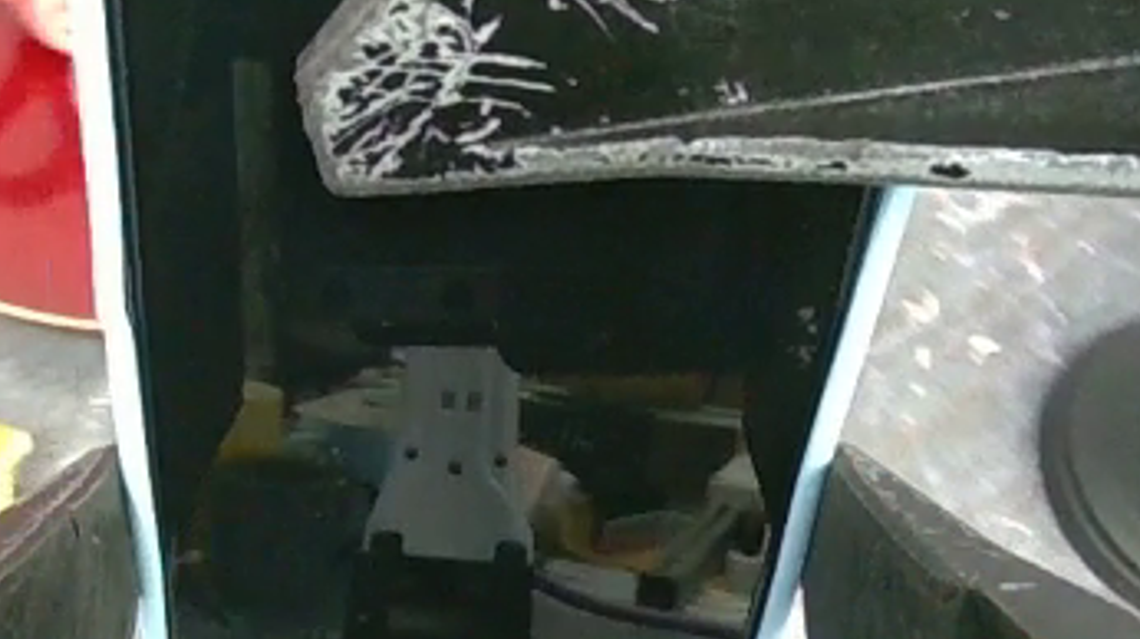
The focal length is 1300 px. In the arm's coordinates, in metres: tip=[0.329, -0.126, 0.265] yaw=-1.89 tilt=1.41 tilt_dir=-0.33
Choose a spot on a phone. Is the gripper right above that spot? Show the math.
Phone: pixel (479, 459)
Going straight down, the gripper lands at: (479, 478)
Offset right in the picture ≈ -0.001 m
Offset up in the picture ≈ -0.004 m
Picture right, in the arm's axes = (cos(yaw), sin(yaw)) = (cos(-1.89), sin(-1.89)) = (-0.314, -0.949)
Picture up, in the arm's axes = (-sin(yaw), cos(yaw)) = (0.949, -0.314)
Move = offset right · picture right + offset up · picture up = -0.001 · (-0.314, -0.949) + (-0.004) · (0.949, -0.314) = (-0.003, 0.002) m
Goal = tip + move = (0.329, -0.126) + (-0.003, 0.002) = (0.326, -0.124) m
Distance to move = √((-0.003)² + 0.002²) = 0.004 m
Lined up (within 0.02 m)? 0.004 < 0.02, so yes
